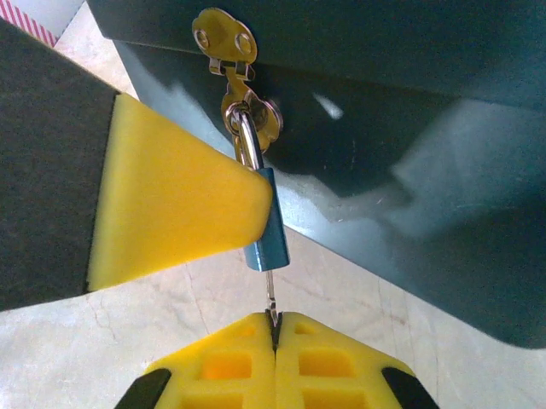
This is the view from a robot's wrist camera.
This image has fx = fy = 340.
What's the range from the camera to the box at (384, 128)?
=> About 7.5cm.
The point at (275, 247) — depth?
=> About 8.7cm.
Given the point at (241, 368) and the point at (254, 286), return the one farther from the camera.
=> The point at (254, 286).
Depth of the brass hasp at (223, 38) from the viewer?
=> About 8.6cm.
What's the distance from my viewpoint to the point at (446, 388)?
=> About 13.2cm.
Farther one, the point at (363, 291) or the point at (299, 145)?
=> The point at (363, 291).
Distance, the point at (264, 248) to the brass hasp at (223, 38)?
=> About 5.5cm.
